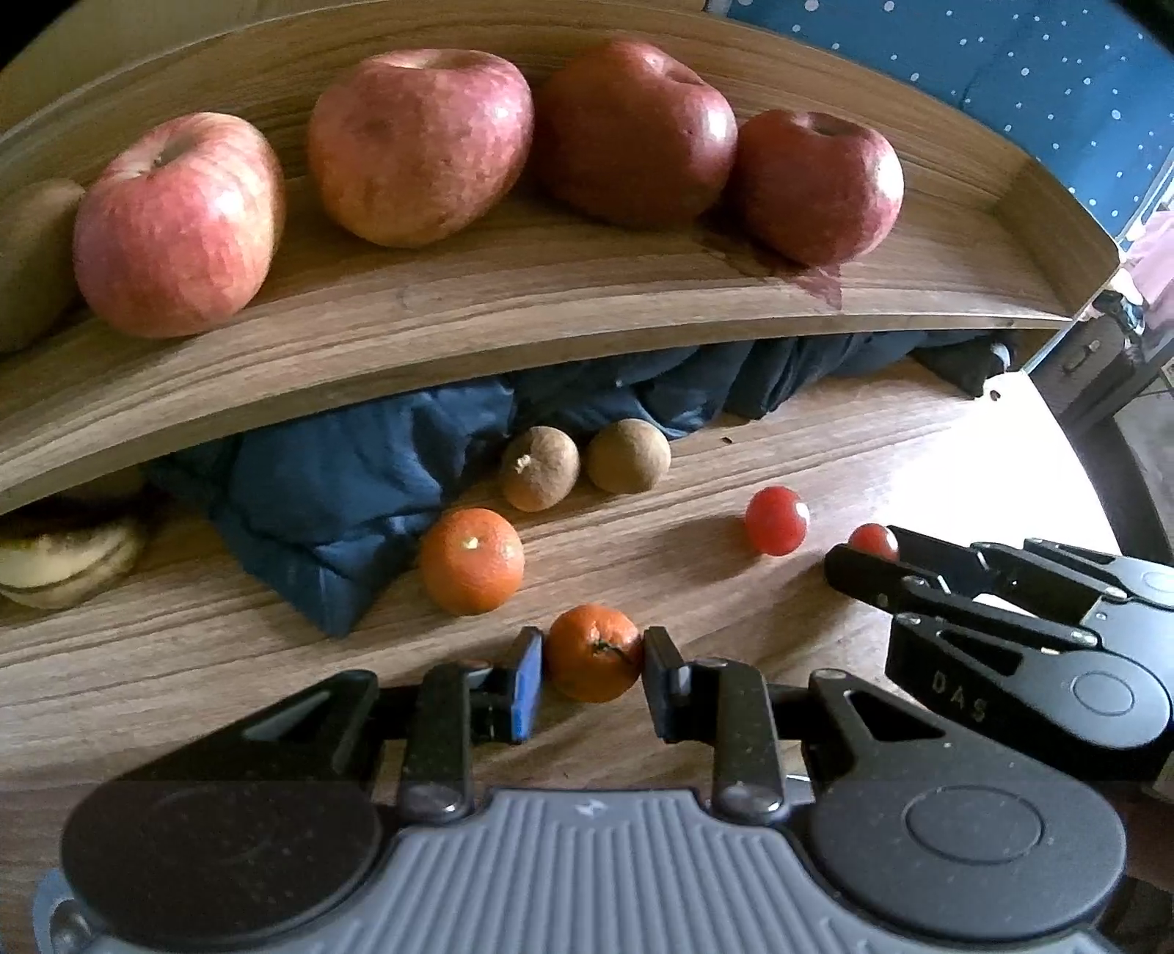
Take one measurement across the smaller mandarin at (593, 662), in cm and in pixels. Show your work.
True size ≈ 2.8 cm
Edges: (593, 603), (593, 703)
Apparent size = 703 - 603 = 100 px
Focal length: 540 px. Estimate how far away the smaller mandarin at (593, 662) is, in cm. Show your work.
Distance from the camera = focal length × true size / apparent size = 540 × 2.8 / 100 = 15.1 cm
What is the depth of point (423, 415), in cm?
14.4
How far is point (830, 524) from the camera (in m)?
0.212
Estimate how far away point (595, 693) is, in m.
0.142
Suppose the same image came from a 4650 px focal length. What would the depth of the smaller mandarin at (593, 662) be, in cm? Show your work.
Distance from the camera = focal length × true size / apparent size = 4650 × 2.8 / 100 = 130.2 cm
